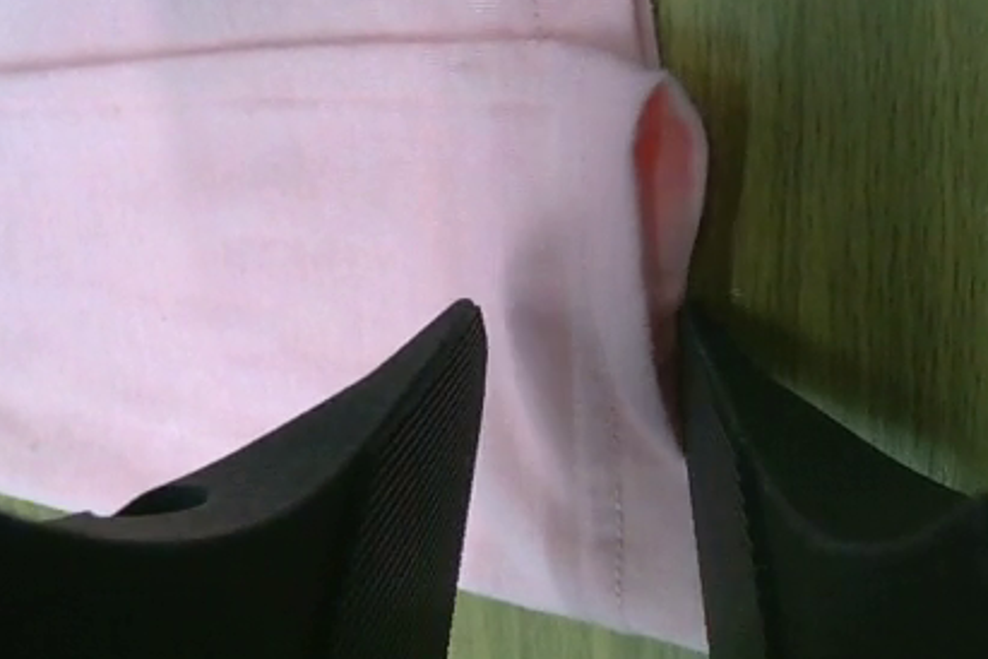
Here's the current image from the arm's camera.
Q1. The cloth at x=251, y=58 sits on which side of the fingers, left or right?
A1. Left

Q2. Along the gripper's pointing direction, how far is the fingertip plane from the cloth at x=251, y=58 in cm? Round it. Spell it out.
A2. Six centimetres

